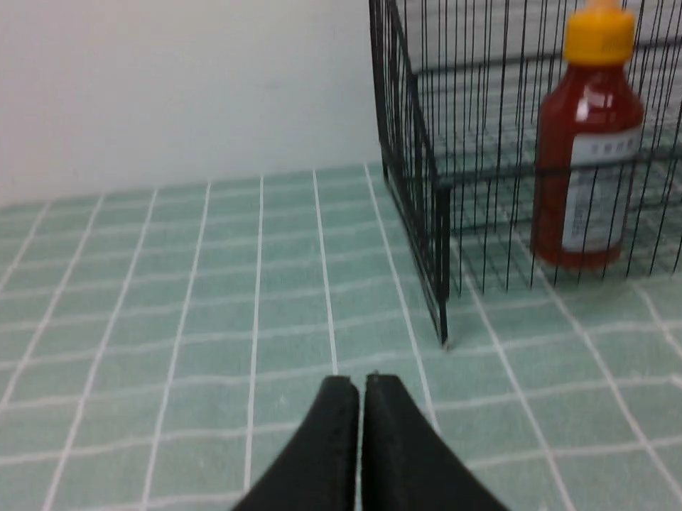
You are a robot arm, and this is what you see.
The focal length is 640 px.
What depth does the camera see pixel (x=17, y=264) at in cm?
49.9

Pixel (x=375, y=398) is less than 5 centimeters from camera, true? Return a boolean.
false

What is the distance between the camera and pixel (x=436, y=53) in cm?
56.9

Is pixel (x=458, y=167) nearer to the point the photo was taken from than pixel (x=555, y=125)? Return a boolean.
false

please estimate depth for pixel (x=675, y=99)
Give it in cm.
60.3

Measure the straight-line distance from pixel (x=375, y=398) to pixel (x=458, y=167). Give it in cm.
50.2

